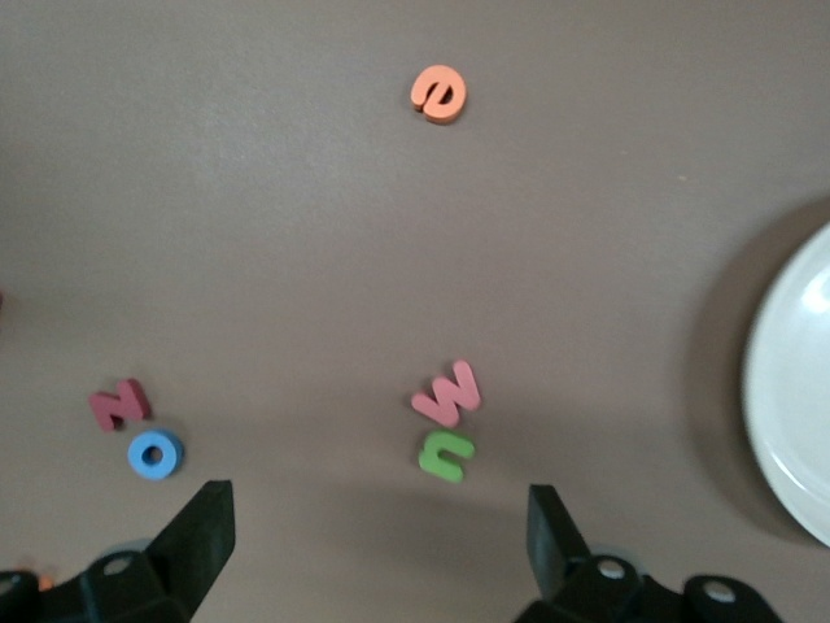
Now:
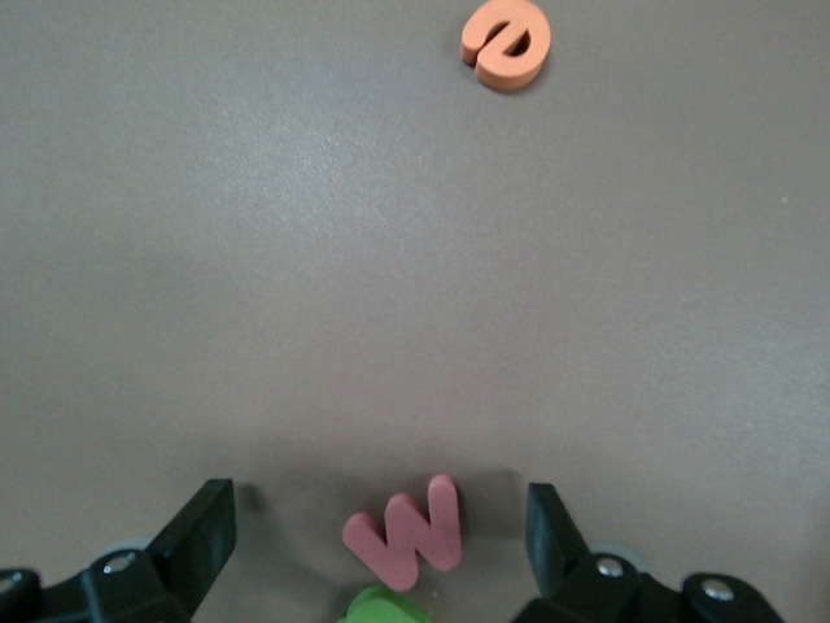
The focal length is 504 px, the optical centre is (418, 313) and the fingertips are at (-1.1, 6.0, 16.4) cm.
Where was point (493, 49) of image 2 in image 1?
[432, 102]
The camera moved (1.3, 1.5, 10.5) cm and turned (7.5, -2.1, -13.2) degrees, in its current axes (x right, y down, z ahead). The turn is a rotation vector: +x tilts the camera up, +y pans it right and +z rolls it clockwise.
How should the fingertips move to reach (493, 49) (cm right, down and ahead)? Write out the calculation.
Match in image 1: (432, 102)
Lens distortion: small
With the camera's turn undone = (432, 102) rotated by (-7.5, 2.1, 13.2) degrees = (488, 185)
Disparity in y = 185 - 49 = 136 px
Pixels from centre = 185 - 313 = -128 px
Depth = (focal length * move down - pixels from centre * move ahead) / disparity = (504 * 1.5 - (-128) * 10.5) / 136 = (756 - (-1344)) / 136 = 2100 / 136 = 15.4 cm
Right of the camera = (x - centre x) * depth / focal length = (493 - 418) * 15.4 / 504 = 2.3 cm
Down from the camera = (y - centre y) * depth / focal length = (49 - 313) * 15.4 / 504 = -8.1 cm
From the fingertips = (right, down, depth) - fingertips = (2.3, -8.1, 15.4) - (-1.1, 6.0, 16.4) = (3.4, -14.1, -1.0) cm
If I closed now, would that point be between the fingertips? no
